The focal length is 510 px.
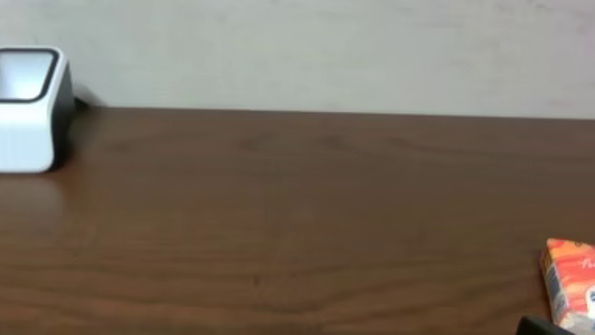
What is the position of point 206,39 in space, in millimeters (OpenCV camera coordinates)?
(-104, -144, 570)

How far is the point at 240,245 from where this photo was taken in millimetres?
389

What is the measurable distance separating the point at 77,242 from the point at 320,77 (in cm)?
34.4

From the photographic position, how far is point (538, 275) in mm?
388

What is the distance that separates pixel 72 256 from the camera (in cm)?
36.0

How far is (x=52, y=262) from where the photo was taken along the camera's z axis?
13.84 inches

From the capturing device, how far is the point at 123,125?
1.835 feet

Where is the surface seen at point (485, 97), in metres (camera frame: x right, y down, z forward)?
(0.225, -0.084, 0.640)

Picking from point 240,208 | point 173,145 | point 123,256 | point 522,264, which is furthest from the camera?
point 173,145

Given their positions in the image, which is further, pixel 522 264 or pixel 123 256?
pixel 522 264

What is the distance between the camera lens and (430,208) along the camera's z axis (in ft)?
1.508

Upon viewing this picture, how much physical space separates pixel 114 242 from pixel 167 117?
0.774ft

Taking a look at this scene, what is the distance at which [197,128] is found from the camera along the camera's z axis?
564 millimetres

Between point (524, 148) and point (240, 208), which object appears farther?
point (524, 148)

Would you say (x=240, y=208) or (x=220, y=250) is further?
(x=240, y=208)

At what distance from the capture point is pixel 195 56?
579 mm

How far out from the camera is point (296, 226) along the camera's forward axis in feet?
1.366

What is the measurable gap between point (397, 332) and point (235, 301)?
4.19 inches

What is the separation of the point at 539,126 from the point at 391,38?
21.3 centimetres

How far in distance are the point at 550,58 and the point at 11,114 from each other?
586 millimetres

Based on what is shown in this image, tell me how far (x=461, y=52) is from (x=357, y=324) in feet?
1.296

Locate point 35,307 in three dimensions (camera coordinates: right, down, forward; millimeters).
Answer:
(-173, 92, 313)

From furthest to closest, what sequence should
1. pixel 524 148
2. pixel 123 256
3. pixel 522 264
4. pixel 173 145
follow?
pixel 524 148 → pixel 173 145 → pixel 522 264 → pixel 123 256
